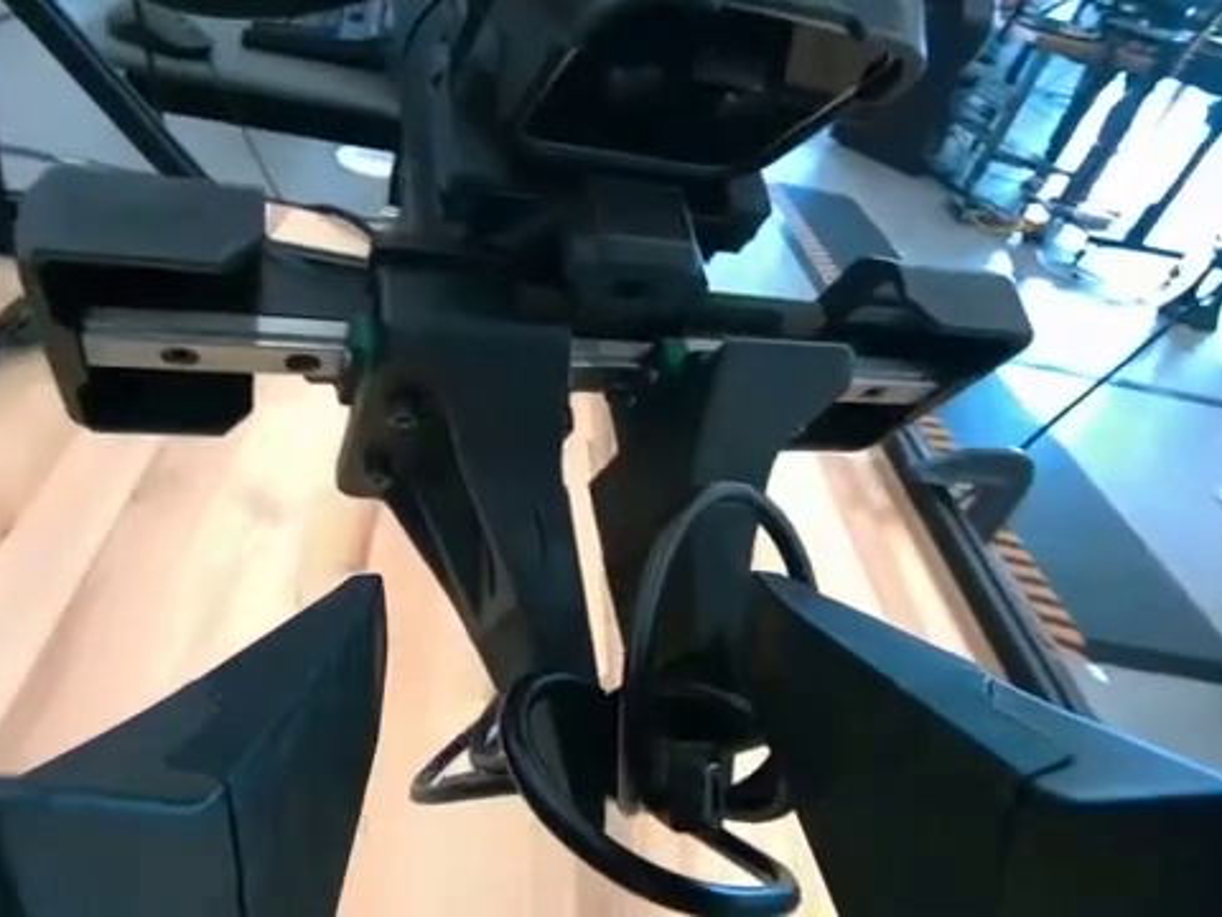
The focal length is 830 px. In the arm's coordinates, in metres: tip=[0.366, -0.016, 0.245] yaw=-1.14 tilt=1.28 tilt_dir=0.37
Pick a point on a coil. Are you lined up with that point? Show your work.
Coil: at (581, 739)
Spot straight below the gripper: below the image
Error right in the image ≈ 0.006 m
Error up in the image ≈ -0.003 m
Image right, in the arm's axes = (cos(yaw), sin(yaw)) = (cos(-1.14), sin(-1.14)) = (0.418, -0.909)
Image up, in the arm's axes = (-sin(yaw), cos(yaw)) = (0.909, 0.418)
Move = error right × image right + error up × image up = 0.006 × (0.418, -0.909) + (-0.003) × (0.909, 0.418) = (0.000, -0.007) m
New position = tip + move = (0.366, -0.016) + (0.000, -0.007) = (0.366, -0.023) m
Length of the move = √(0.000² + (-0.007)²) = 0.007 m
Lined up (within 0.02 m)? 0.007 < 0.02, so yes
